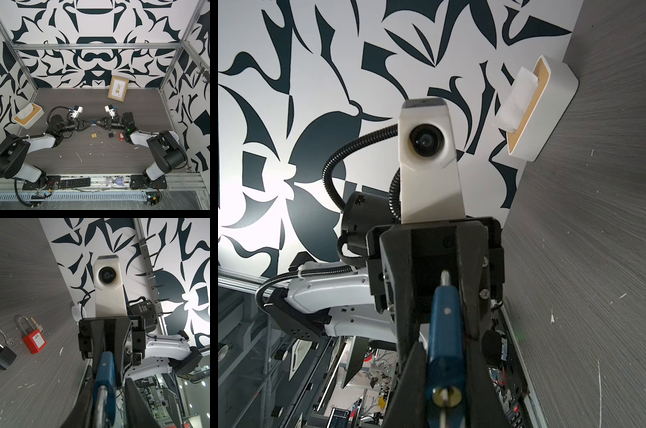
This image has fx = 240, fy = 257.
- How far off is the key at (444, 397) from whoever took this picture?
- 2.7 inches.
